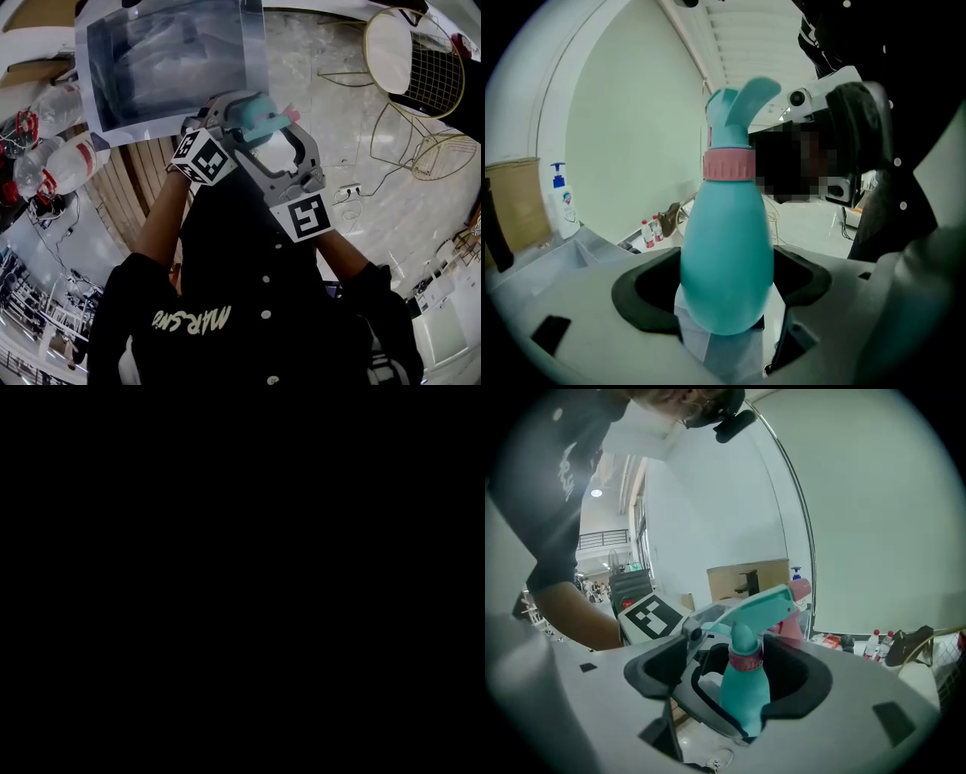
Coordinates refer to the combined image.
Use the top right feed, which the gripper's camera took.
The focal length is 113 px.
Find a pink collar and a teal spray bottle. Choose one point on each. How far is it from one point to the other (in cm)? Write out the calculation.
Pink collar: pixel (728, 164), depth ≈ 7.5 cm
Teal spray bottle: pixel (727, 255), depth ≈ 7.0 cm
Difference in the image plane ≈ 6.1 cm
Depth difference = 7.5 − 7.0 = 0.5 cm
Distance = √(difference in the image plane² + depth difference²) = √(6.1² + 0.5²) = 6.1 cm
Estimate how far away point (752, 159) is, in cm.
8.1
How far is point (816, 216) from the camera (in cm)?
224.7
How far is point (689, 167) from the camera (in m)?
1.554
